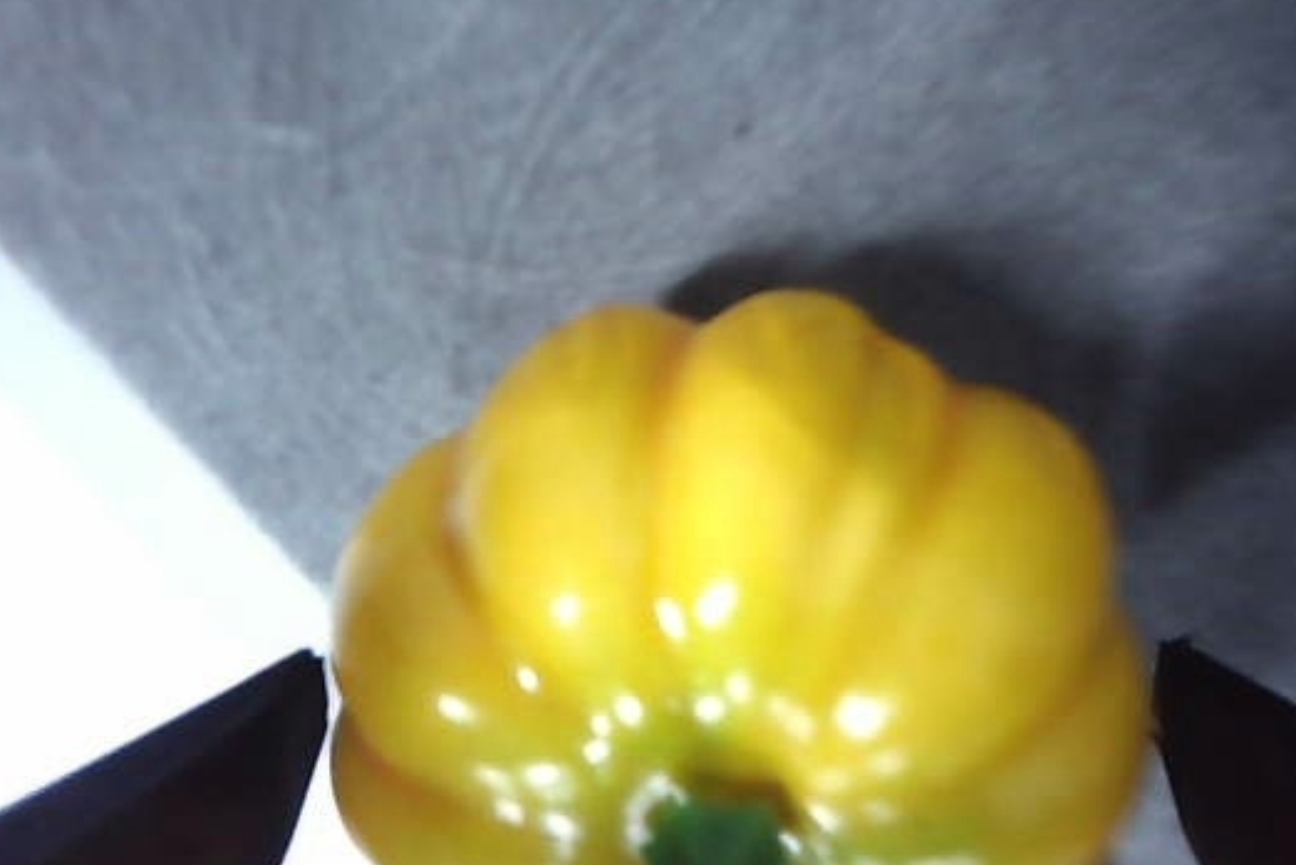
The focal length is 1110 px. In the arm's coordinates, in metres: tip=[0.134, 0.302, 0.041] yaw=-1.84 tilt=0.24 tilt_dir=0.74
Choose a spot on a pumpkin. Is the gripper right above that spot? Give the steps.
Pumpkin: pixel (729, 640)
Where the gripper would land: (747, 683)
Offset right in the image ≈ 0.005 m
Offset up in the image ≈ 0.020 m
Image right, in the arm's axes = (cos(yaw), sin(yaw)) = (cos(-1.84), sin(-1.84)) = (-0.266, -0.964)
Image up, in the arm's axes = (-sin(yaw), cos(yaw)) = (0.964, -0.266)
Move = offset right · image right + offset up · image up = 0.005 · (-0.266, -0.964) + 0.020 · (0.964, -0.266) = (0.018, -0.010) m
Goal = tip + move = (0.134, 0.302) + (0.018, -0.010) = (0.152, 0.292) m
Length of the move = √(0.018² + (-0.010)²) = 0.021 m
Lined up (within 0.02 m)? 0.021 ≥ 0.02, so no
